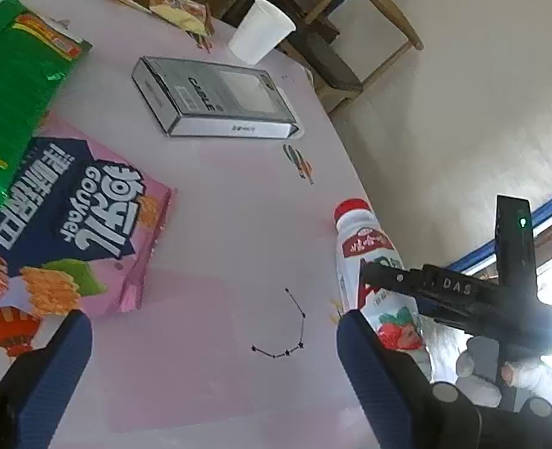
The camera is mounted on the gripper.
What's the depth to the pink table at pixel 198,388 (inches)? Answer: 7.4 inches
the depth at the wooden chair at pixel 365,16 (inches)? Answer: 63.3 inches
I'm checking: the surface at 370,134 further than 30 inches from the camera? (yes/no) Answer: yes
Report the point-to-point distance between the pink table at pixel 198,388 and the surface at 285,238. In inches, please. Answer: 6.3 inches
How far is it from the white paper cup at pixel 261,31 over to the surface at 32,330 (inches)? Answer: 17.4 inches
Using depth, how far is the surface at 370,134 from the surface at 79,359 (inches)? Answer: 62.7 inches
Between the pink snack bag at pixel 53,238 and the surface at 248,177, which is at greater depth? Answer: the surface at 248,177
